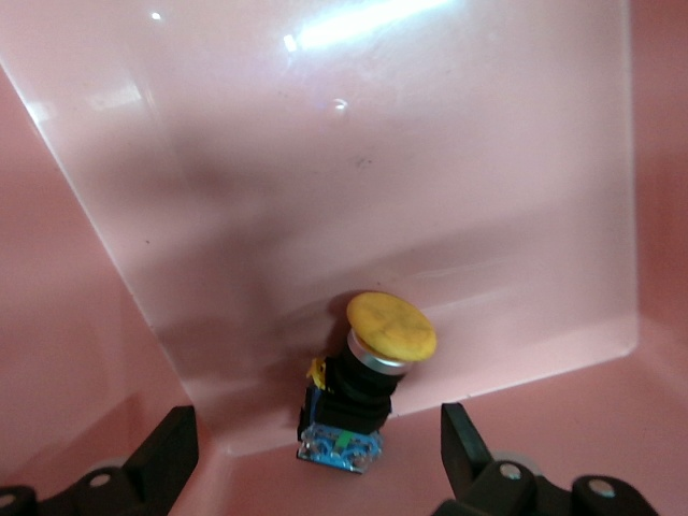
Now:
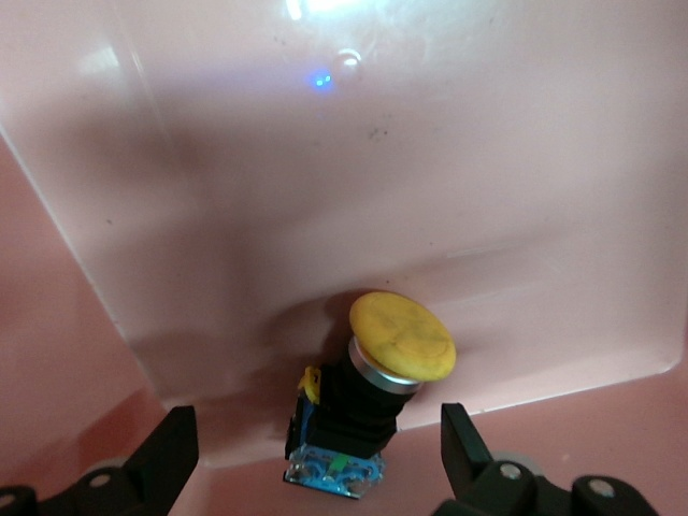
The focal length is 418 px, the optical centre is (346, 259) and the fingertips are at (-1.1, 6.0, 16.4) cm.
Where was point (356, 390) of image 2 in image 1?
[355, 374]
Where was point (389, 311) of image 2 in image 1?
[379, 306]
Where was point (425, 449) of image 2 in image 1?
[419, 430]
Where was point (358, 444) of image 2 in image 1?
[359, 421]
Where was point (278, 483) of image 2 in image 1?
[292, 464]
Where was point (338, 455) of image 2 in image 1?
[342, 432]
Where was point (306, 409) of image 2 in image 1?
[314, 395]
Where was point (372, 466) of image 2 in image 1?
[372, 441]
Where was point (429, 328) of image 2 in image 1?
[413, 319]
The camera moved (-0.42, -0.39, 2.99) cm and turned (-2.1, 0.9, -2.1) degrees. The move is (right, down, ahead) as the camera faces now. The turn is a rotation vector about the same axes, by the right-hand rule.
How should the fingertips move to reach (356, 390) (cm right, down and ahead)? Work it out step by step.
Match in image 1: (355, 374)
Lens distortion: small
Without the rotation = (355, 374) rotated by (2.1, -0.9, 2.1) degrees = (344, 358)
Disparity in y = 358 - 390 = -32 px
Pixels from centre = 358 - 259 = 99 px
Depth = (focal length * move down - pixels from centre * move ahead) / disparity = (418 * (-0.39) - 99 * 2.99) / (-32) = (-163.02 - 296.01) / (-32) = -459.03 / (-32) = 14.3 cm
Right of the camera = (x - centre x) * depth / focal length = (356 - 346) * 14.3 / 418 = 0.3 cm
Down from the camera = (y - centre y) * depth / focal length = (390 - 259) * 14.3 / 418 = 4.5 cm
From the fingertips = (right, down, depth) - fingertips = (0.3, 4.5, 14.3) - (-1.1, 6.0, 16.4) = (1.4, -1.5, -2.1) cm
Would closing now pinch that exact spot? maybe
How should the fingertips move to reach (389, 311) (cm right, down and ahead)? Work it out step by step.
Match in image 1: (379, 306)
Lens distortion: small
Without the rotation = (379, 306) rotated by (2.1, -0.9, 2.1) degrees = (371, 292)
Disparity in y = 292 - 311 = -19 px
Pixels from centre = 292 - 259 = 33 px
Depth = (focal length * move down - pixels from centre * move ahead) / disparity = (418 * (-0.39) - 33 * 2.99) / (-19) = (-163.02 - 98.67) / (-19) = -261.69 / (-19) = 13.8 cm
Right of the camera = (x - centre x) * depth / focal length = (389 - 346) * 13.8 / 418 = 1.4 cm
Down from the camera = (y - centre y) * depth / focal length = (311 - 259) * 13.8 / 418 = 1.7 cm
From the fingertips = (right, down, depth) - fingertips = (1.4, 1.7, 13.8) - (-1.1, 6.0, 16.4) = (2.5, -4.3, -2.6) cm
Would closing now pinch that exact spot? no
